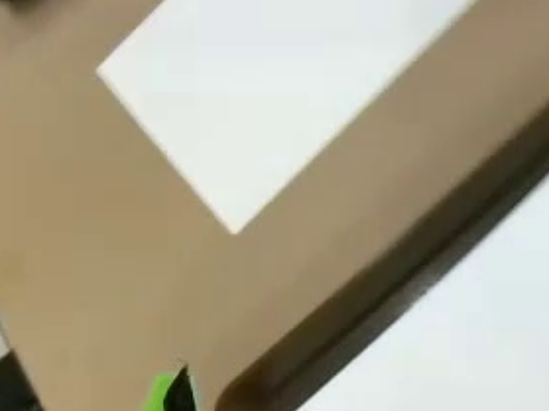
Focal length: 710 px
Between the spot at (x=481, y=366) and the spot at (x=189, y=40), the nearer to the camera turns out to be the spot at (x=481, y=366).
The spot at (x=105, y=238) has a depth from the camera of 21.6 inches.
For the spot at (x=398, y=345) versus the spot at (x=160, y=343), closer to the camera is the spot at (x=398, y=345).
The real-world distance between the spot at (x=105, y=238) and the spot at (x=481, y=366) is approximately 11.8 inches.
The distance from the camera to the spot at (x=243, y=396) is 17.9 inches.
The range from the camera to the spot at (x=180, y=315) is 19.9 inches.
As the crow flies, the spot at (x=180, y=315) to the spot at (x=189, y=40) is 8.7 inches.
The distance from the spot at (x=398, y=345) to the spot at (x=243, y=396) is 4.2 inches.
